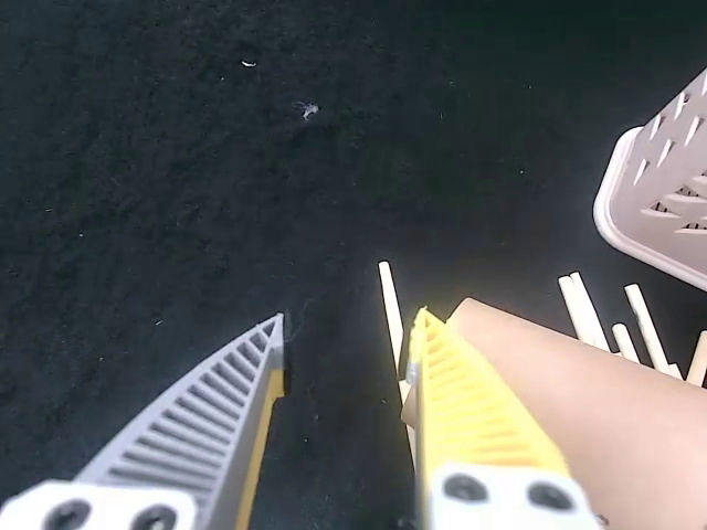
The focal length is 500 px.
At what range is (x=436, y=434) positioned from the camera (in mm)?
95

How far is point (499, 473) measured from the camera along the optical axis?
0.080 m

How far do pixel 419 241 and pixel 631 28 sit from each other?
177mm

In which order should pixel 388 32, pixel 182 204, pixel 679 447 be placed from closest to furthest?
pixel 679 447, pixel 182 204, pixel 388 32

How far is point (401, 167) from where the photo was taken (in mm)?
243

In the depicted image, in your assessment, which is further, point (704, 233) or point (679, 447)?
point (704, 233)

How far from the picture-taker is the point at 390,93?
0.256m

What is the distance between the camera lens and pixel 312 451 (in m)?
0.199

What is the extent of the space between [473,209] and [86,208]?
0.584 ft

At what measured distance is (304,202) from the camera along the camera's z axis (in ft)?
0.768

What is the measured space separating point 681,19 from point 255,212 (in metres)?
0.261

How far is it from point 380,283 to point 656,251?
0.124 metres

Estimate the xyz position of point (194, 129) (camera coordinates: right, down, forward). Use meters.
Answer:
(-0.071, -0.062, 0.244)

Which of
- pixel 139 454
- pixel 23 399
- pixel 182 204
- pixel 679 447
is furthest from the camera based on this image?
pixel 182 204

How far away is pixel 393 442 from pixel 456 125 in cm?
15.3

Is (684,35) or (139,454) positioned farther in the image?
(684,35)

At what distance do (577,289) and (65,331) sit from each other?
8.71 inches

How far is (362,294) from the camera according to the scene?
0.726ft

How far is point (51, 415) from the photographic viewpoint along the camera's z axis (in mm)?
199

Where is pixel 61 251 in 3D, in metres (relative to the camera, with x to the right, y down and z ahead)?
(-0.122, -0.003, 0.221)

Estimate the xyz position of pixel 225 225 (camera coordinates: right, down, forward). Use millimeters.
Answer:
(-52, -15, 228)

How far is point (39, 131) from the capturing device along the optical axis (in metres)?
0.241

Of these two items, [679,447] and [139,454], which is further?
[679,447]
